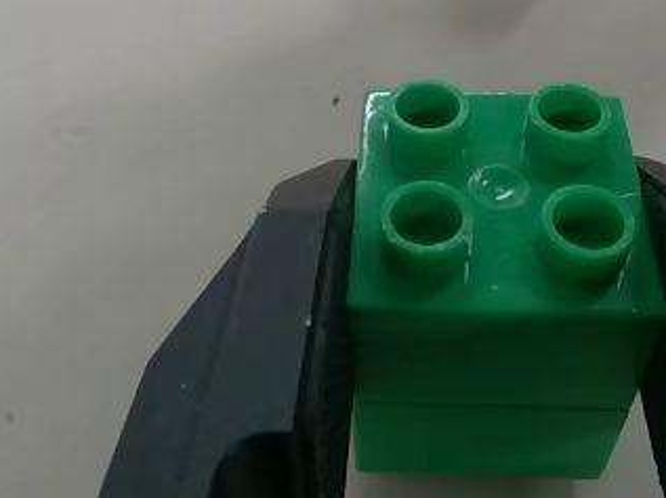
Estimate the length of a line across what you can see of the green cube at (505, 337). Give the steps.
Actual span ≈ 4.6 cm
Opposite edges: (503, 472), (509, 92)
Span in pixels = √((509 − 503)² + (472 − 92)²) = 380 px
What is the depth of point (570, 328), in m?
0.080
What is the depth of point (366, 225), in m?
0.085
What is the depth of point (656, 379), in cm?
8.4
